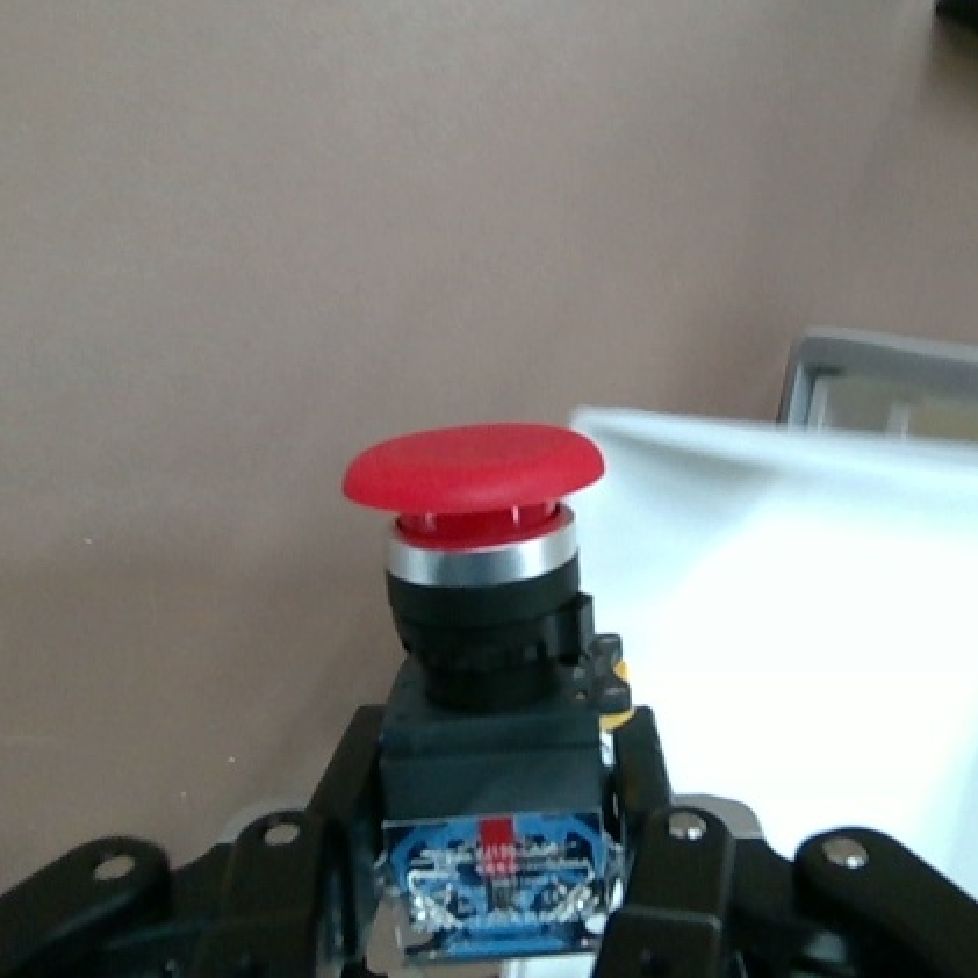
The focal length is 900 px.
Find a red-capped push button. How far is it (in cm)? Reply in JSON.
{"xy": [477, 484], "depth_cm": 12.7}
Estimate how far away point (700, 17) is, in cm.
34.3
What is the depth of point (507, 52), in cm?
33.8
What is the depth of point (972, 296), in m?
0.376
